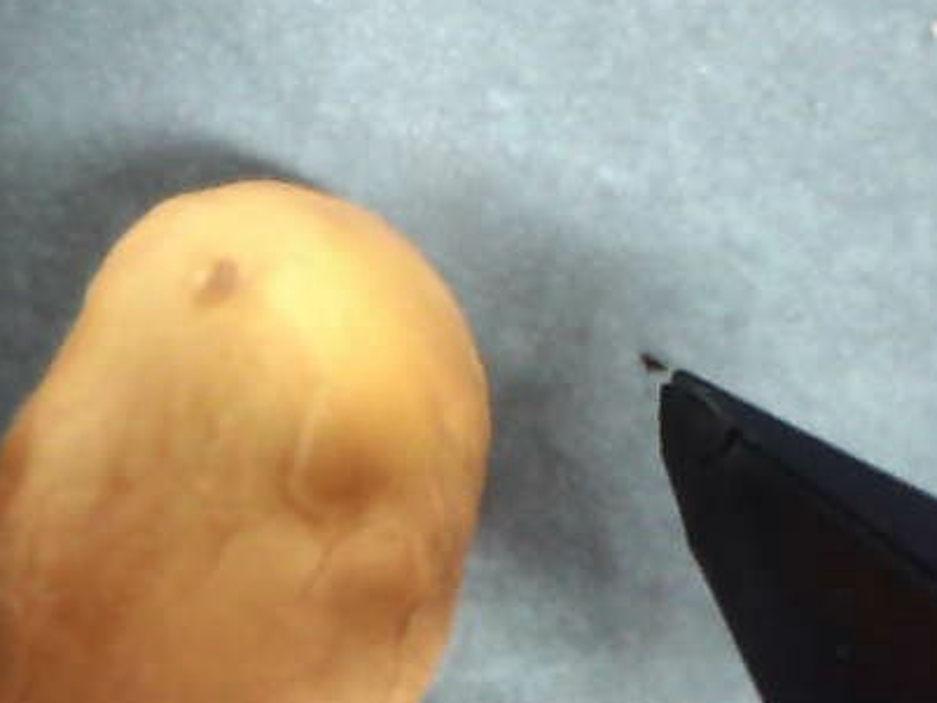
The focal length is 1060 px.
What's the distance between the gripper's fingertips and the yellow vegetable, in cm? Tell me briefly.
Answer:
Looks like 2.4cm.
